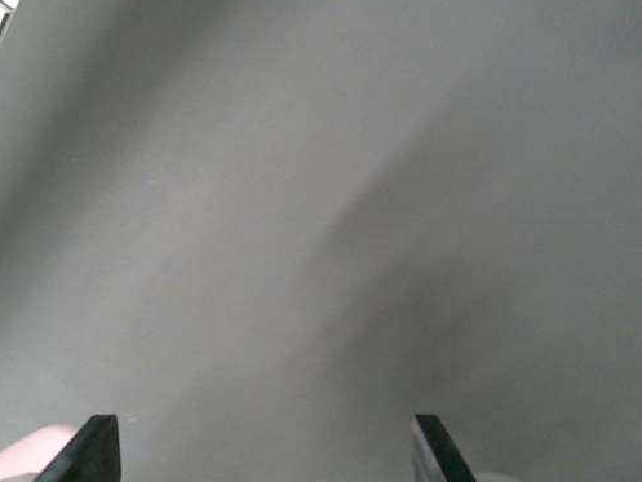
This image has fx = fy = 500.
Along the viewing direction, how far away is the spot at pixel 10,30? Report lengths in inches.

23 in

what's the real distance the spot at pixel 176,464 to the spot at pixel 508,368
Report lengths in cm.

53 cm

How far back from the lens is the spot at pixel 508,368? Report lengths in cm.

64 cm

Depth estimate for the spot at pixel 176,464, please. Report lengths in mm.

776 mm

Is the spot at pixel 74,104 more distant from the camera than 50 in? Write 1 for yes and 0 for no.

0

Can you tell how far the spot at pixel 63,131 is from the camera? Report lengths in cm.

61 cm

